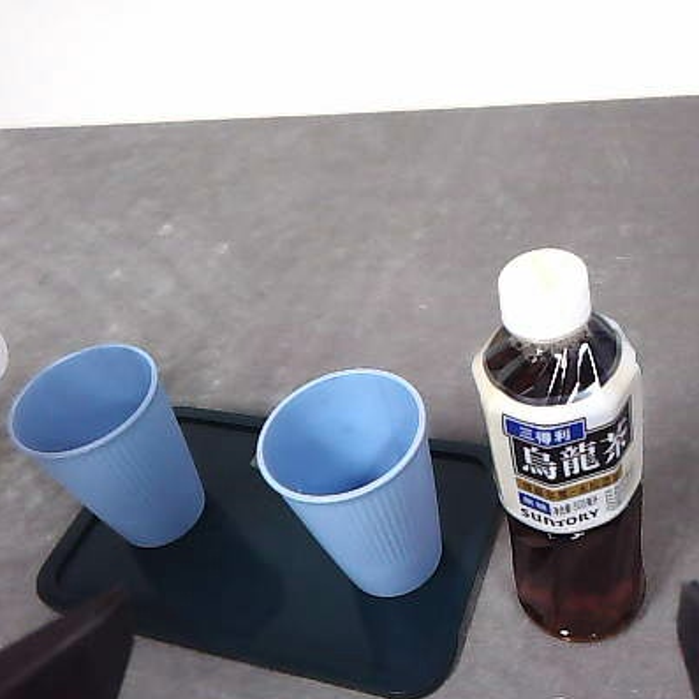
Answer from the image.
how far away is the tray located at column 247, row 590 from the camera in this shot -> 17.8 inches
how far away is the bottle located at column 557, row 377 from the camera in this shot -> 10.9 inches
how far away is the white cap located at column 544, row 286 from the camera in this shot -> 10.6 inches
The white cap located at column 544, row 286 — how much sideways and how much up or down to line up? -> right 1.8 inches / up 0.7 inches
Which way to the tray from the tool tip, left or right? -> left
For alignment with the bottle located at column 557, row 377, would you move the gripper left or right? -> right
